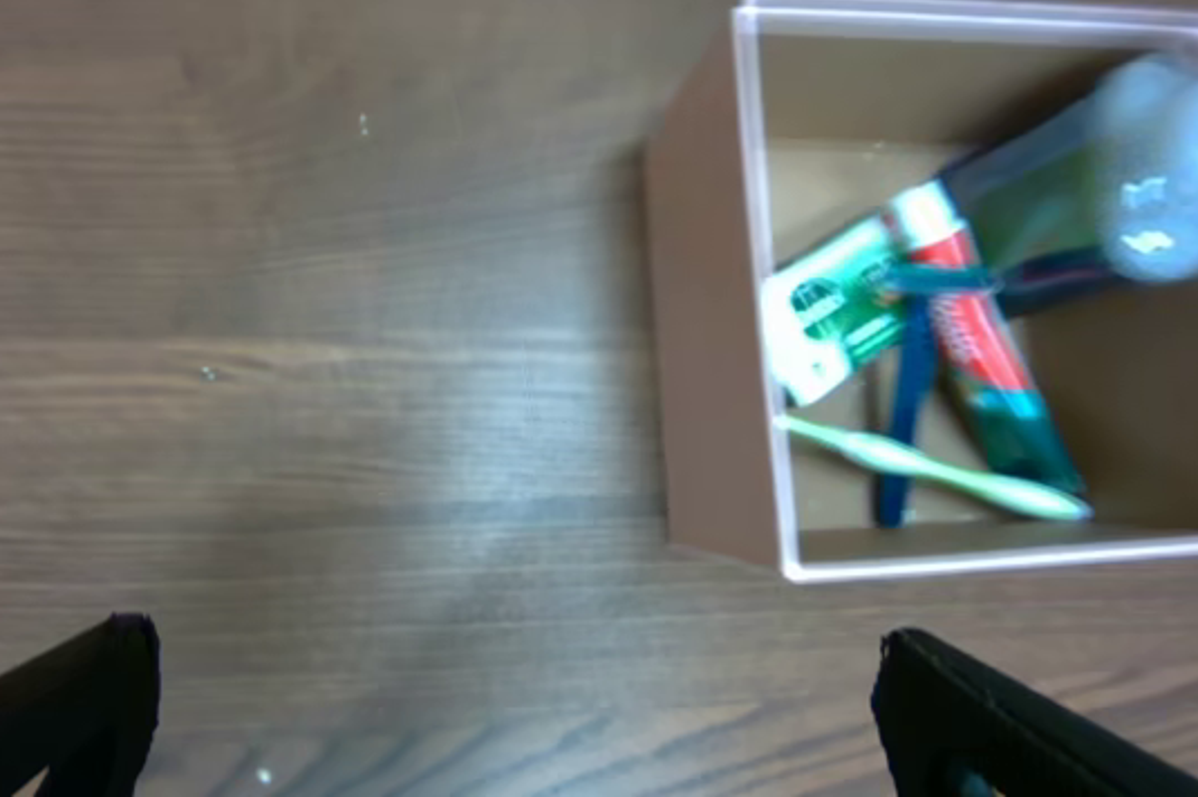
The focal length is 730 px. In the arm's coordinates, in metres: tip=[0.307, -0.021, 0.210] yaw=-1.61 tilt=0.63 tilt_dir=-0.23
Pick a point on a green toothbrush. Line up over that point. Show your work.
Green toothbrush: at (1031, 498)
Spot straight below the gripper: (449, 556)
Error right in the picture ≈ 0.247 m
Error up in the picture ≈ 0.028 m
Picture right, in the arm's axes = (cos(yaw), sin(yaw)) = (cos(-1.61), sin(-1.61)) = (-0.039, -0.999)
Picture up, in the arm's axes = (-sin(yaw), cos(yaw)) = (0.999, -0.039)
Move = error right * picture right + error up * picture up = 0.247 * (-0.039, -0.999) + 0.028 * (0.999, -0.039) = (0.018, -0.248) m
New position = tip + move = (0.307, -0.021) + (0.018, -0.248) = (0.325, -0.269) m
Length of the move = sqrt(0.018^2 + (-0.248)^2) = 0.249 m
Lined up already (within 0.02 m)? 0.249 >= 0.02, so no
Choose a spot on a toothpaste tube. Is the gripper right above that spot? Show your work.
Toothpaste tube: at (1017, 435)
Spot straight below the gripper: (449, 556)
Error right in the picture ≈ 0.240 m
Error up in the picture ≈ 0.053 m
Picture right, in the arm's axes = (cos(yaw), sin(yaw)) = (cos(-1.61), sin(-1.61)) = (-0.039, -0.999)
Picture up, in the arm's axes = (-sin(yaw), cos(yaw)) = (0.999, -0.039)
Move = error right * picture right + error up * picture up = 0.240 * (-0.039, -0.999) + 0.053 * (0.999, -0.039) = (0.044, -0.242) m
New position = tip + move = (0.307, -0.021) + (0.044, -0.242) = (0.351, -0.263) m
Length of the move = sqrt(0.044^2 + (-0.242)^2) = 0.246 m
Lined up (within 0.02 m)? 0.246 >= 0.02, so no
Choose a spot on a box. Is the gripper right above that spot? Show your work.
Box: at (847, 88)
Spot straight below the gripper: (449, 556)
Error right in the picture ≈ 0.149 m
Error up in the picture ≈ 0.187 m
Picture right, in the arm's axes = (cos(yaw), sin(yaw)) = (cos(-1.61), sin(-1.61)) = (-0.039, -0.999)
Picture up, in the arm's axes = (-sin(yaw), cos(yaw)) = (0.999, -0.039)
Move = error right * picture right + error up * picture up = 0.149 * (-0.039, -0.999) + 0.187 * (0.999, -0.039) = (0.181, -0.156) m
New position = tip + move = (0.307, -0.021) + (0.181, -0.156) = (0.488, -0.177) m
Length of the move = sqrt(0.181^2 + (-0.156)^2) = 0.239 m
Lined up (within 0.02 m)? 0.239 >= 0.02, so no
